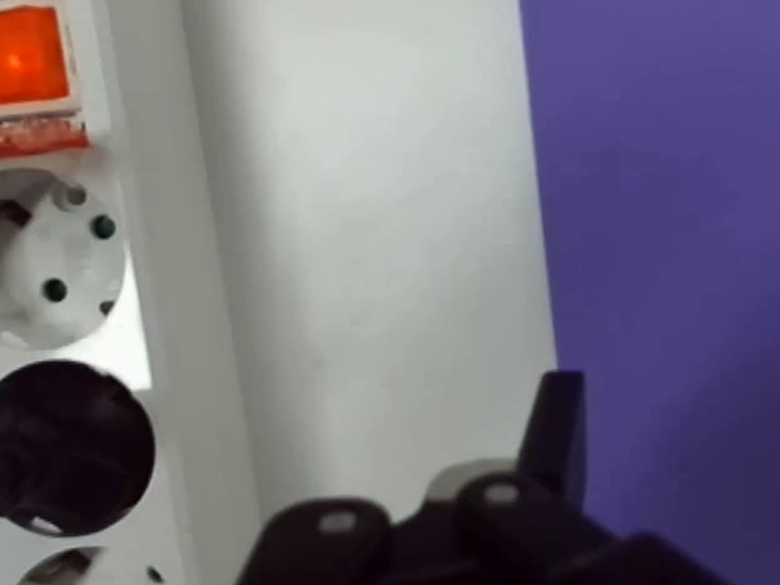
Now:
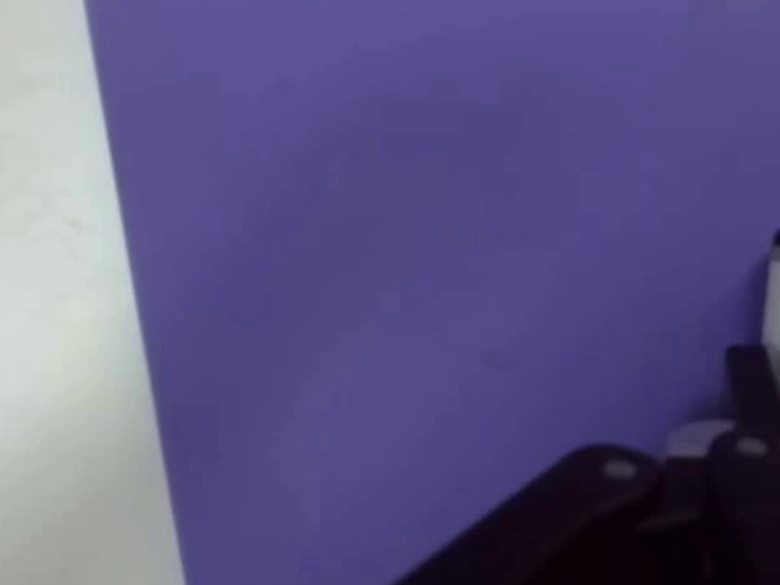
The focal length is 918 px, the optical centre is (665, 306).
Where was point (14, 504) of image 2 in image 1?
hidden
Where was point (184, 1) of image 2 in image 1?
[626, 148]
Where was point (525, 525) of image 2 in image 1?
on the gripper
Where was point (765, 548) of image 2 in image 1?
on the gripper
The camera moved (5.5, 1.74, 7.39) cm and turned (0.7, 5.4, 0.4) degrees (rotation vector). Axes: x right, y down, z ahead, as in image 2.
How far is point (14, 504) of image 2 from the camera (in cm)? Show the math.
Same point in image 1: hidden, so can't triangulate
Depth ≈ 17.0 cm
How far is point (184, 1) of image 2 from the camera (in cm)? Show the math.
Same point in image 1: (626, 148)
Lens distortion: small
With the camera's turn undone = (626, 148) rotated by (-0.7, -5.4, -0.4) degrees = (538, 159)
Disparity in x = 538 - 184 = 354 px
Pixels from centre = 538 - 665 = -127 px
Depth = (focal length * move right - pixels from centre * move ahead) / disparity = (918 * 5.5 - (-127) * 7.39) / 354 = (5049 - (-938.53)) / 354 = 5987.53 / 354 = 16.9 cm
